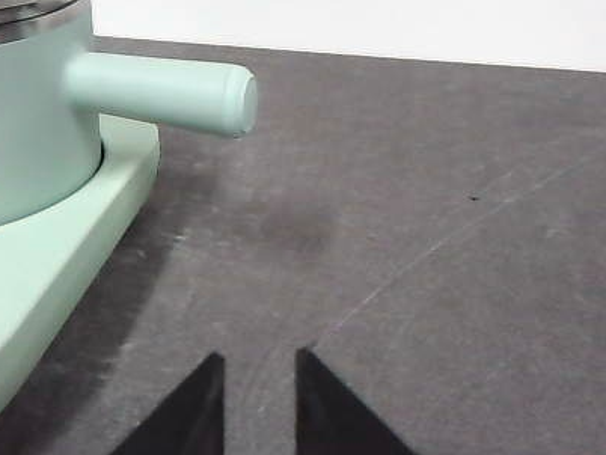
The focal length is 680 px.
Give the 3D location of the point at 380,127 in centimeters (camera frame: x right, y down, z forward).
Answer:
(6.3, -8.2, 55.5)

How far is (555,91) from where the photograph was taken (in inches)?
25.50

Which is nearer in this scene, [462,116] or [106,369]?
[106,369]

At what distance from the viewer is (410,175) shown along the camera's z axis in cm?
48.3

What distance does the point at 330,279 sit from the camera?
14.63 inches

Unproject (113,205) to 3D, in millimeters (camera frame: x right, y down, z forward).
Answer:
(-92, -11, 324)

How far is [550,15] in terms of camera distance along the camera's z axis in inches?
26.82

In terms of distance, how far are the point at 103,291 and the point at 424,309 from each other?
16.6cm

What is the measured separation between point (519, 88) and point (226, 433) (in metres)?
0.490

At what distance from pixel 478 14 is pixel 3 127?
535 mm

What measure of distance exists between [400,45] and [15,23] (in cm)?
50.5

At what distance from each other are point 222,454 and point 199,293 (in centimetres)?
23.9

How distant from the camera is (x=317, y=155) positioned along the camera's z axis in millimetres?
501

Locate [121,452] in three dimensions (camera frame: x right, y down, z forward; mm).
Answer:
(-23, 29, 86)

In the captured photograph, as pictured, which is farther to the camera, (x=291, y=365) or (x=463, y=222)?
(x=463, y=222)

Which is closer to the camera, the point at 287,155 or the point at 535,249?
the point at 535,249

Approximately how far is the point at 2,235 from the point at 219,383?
0.210 meters

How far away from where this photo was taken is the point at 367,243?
404mm

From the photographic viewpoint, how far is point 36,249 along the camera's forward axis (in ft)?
0.925

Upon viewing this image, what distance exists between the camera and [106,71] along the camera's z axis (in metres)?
0.296

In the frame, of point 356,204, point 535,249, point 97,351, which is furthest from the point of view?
point 356,204

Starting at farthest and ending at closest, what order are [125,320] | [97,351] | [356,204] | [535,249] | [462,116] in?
[462,116]
[356,204]
[535,249]
[125,320]
[97,351]

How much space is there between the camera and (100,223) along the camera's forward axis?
1.019ft
